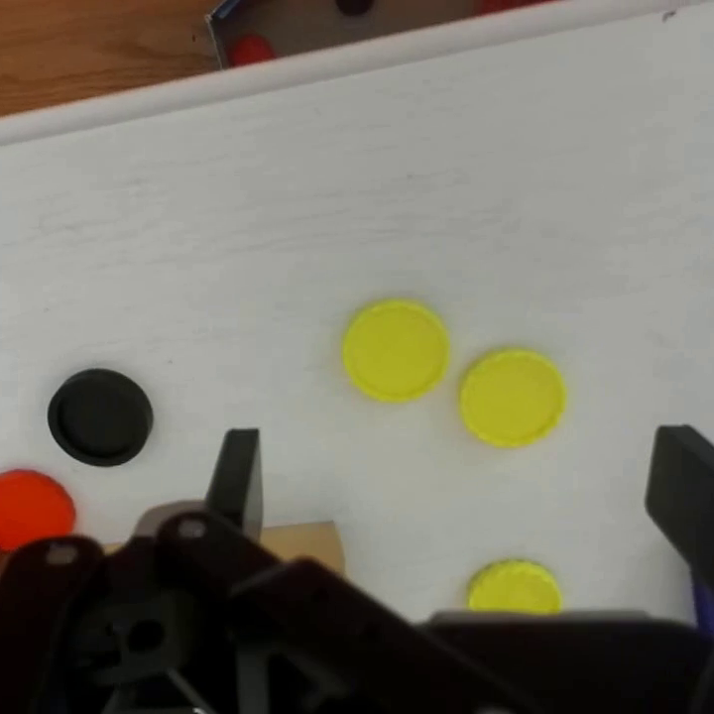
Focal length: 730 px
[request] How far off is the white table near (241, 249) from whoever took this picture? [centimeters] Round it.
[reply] 21
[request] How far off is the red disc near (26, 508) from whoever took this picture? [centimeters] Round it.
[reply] 24
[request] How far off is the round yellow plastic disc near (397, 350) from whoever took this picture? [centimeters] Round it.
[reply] 21
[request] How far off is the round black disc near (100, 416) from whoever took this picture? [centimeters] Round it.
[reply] 23
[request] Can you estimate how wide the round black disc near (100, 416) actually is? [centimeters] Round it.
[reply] 3
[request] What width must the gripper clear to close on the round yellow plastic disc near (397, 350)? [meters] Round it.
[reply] 0.03
